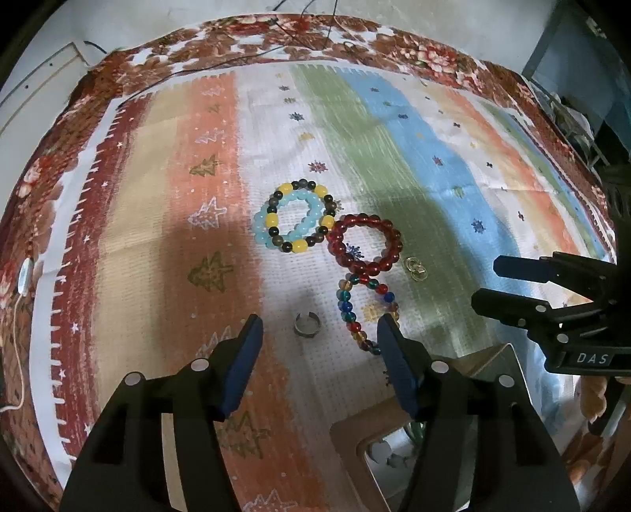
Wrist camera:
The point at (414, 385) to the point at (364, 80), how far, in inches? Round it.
22

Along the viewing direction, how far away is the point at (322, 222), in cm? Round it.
24

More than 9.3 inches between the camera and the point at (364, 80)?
yes

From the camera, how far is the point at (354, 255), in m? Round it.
0.23

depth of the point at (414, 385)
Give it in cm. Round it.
7

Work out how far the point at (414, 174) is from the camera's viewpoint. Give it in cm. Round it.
30

